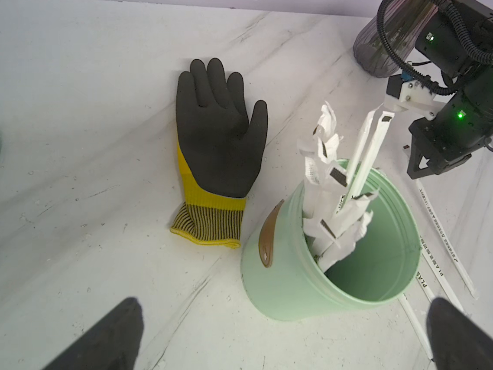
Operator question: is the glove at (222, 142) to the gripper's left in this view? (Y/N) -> Y.
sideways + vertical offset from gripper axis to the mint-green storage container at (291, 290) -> Right 0.1 in, down 4.2 in.
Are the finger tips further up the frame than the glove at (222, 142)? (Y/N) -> N.
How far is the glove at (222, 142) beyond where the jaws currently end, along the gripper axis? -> Approximately 10.4 in.
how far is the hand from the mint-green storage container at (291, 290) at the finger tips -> Approximately 5.6 in.
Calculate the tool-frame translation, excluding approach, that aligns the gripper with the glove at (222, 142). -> Left 3.3 in, down 2.7 in.
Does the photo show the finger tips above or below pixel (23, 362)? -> Above.
